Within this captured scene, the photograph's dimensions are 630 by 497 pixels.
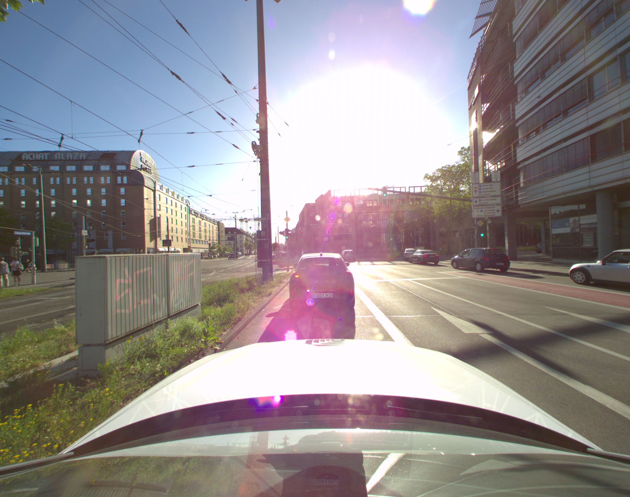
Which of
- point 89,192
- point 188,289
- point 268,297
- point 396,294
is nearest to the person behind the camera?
point 188,289

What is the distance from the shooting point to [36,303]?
967cm

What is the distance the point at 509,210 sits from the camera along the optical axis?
2188 centimetres

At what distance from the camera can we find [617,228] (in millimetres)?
12638

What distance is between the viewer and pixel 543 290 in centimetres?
813

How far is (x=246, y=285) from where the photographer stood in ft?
33.1

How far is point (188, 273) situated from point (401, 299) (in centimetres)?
565

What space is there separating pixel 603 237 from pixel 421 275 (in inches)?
392

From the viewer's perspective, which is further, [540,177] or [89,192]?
[89,192]

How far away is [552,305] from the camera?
19.6ft

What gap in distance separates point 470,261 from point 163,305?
56.0ft

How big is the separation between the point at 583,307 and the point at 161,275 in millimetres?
9364

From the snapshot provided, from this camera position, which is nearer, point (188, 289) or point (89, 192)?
point (188, 289)

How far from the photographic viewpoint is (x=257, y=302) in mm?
6838

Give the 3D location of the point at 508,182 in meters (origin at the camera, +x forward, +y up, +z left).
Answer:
(21.90, 6.05, -18.01)

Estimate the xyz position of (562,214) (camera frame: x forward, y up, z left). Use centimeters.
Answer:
(1700, 243, -1800)

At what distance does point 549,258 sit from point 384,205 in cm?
5524

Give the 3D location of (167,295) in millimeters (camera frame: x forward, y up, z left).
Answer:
(4199, -797, 2509)

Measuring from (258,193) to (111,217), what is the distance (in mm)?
68844

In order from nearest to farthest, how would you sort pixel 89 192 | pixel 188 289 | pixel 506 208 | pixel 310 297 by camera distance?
1. pixel 188 289
2. pixel 310 297
3. pixel 506 208
4. pixel 89 192

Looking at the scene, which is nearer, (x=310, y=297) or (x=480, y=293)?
(x=310, y=297)

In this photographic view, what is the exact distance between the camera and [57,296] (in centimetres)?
1134

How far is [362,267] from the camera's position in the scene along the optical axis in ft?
64.9
